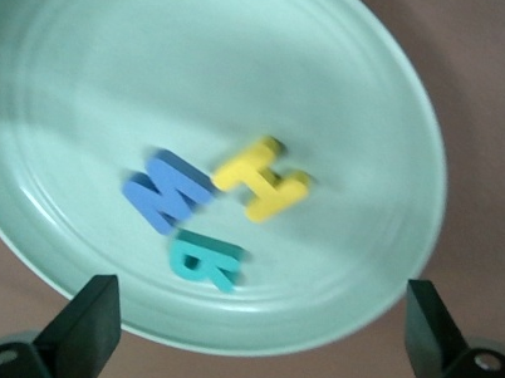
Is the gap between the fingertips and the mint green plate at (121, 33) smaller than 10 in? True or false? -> true
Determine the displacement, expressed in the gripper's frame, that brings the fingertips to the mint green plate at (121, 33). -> 2.3 in left; 3.7 in up; 1.3 in forward
